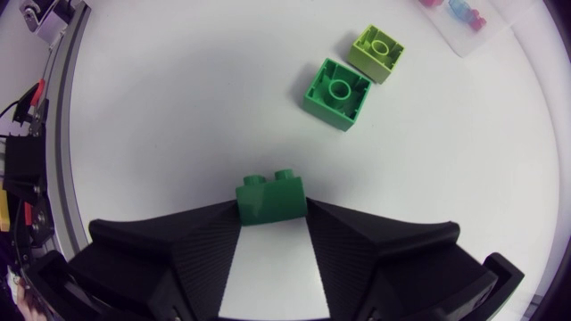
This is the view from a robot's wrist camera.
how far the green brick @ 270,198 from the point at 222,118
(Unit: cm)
Approximately 6.2 cm.
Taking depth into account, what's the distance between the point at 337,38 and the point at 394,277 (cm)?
Approximately 16.0 cm.
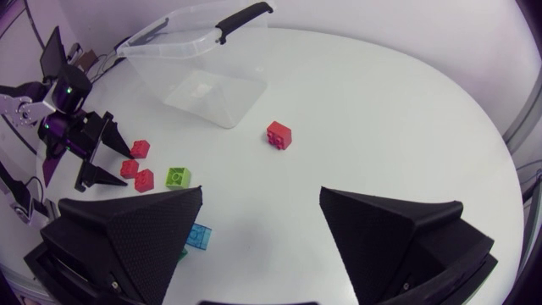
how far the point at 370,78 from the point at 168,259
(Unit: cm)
Approximately 45.4 cm.
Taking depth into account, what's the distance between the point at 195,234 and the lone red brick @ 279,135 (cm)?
Approximately 17.8 cm.
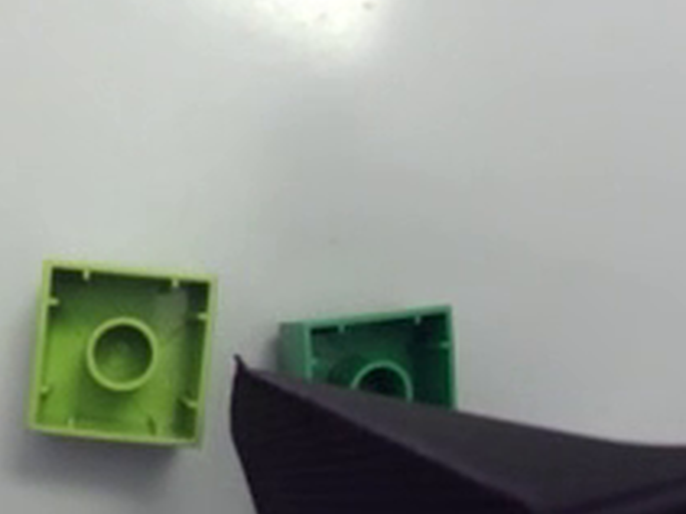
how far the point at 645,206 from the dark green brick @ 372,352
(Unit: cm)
Approximately 9.7 cm.
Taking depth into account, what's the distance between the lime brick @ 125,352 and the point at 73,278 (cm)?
Approximately 1.7 cm.
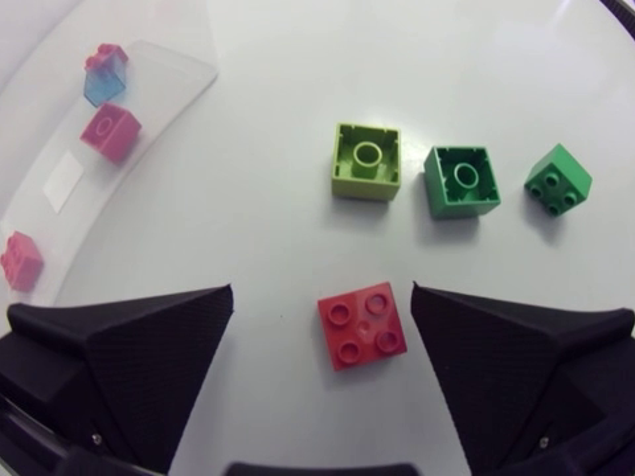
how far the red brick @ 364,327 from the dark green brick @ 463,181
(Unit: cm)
Approximately 8.9 cm.
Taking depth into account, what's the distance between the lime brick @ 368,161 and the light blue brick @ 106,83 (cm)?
Approximately 14.0 cm.
